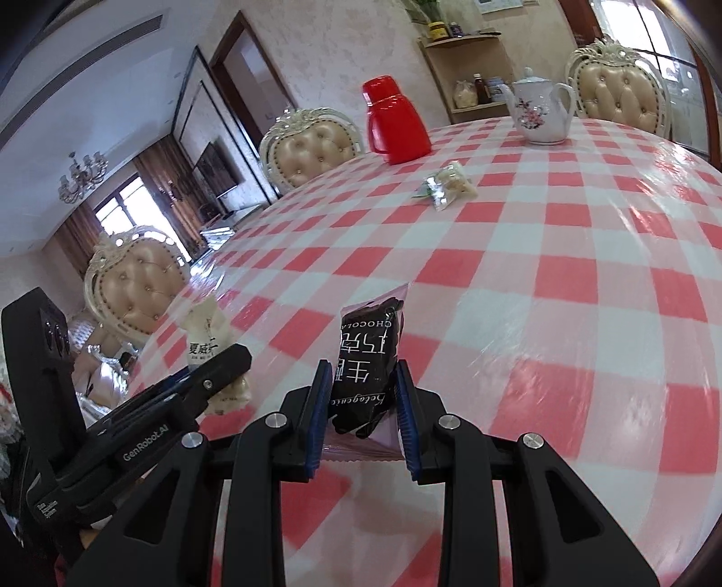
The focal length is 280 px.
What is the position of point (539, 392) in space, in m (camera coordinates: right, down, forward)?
(0.103, 0.054, 0.131)

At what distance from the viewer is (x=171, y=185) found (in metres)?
4.044

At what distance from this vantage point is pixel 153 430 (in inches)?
3.20

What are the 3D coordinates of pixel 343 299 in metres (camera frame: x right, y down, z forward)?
(-0.019, -0.001, 0.283)

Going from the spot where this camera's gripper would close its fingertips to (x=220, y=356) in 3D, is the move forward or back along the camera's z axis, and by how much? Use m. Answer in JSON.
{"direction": "forward", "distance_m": 0.020}

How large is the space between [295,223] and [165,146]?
17.809 feet

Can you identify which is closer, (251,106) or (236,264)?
(236,264)

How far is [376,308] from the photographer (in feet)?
0.412

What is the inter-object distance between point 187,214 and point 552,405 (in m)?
5.725

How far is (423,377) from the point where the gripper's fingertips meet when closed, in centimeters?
6.4

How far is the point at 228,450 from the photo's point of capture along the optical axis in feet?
0.224

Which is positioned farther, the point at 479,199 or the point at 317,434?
the point at 479,199

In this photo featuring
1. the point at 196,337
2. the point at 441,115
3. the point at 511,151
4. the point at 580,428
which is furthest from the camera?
the point at 441,115

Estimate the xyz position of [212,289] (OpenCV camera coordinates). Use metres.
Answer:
(-0.298, -0.021, 0.499)

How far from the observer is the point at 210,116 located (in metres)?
2.367

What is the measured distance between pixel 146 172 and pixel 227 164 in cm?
246.7

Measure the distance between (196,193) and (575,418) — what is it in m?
5.800

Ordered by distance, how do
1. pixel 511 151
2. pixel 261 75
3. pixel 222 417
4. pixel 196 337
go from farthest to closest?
pixel 261 75
pixel 511 151
pixel 222 417
pixel 196 337

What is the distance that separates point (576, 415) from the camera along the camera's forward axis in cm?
10.9

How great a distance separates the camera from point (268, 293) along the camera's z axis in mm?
366

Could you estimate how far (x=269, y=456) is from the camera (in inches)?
2.45

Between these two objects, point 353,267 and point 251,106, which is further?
point 251,106

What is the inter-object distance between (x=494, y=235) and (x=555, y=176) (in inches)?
7.52

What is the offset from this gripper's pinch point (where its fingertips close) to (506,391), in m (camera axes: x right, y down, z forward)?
(0.085, 0.018, 0.013)

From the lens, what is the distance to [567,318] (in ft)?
0.511

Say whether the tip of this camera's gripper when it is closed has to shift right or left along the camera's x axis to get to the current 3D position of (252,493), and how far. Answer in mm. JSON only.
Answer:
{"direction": "left", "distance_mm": 26}

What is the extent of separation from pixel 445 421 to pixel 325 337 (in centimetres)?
18.3
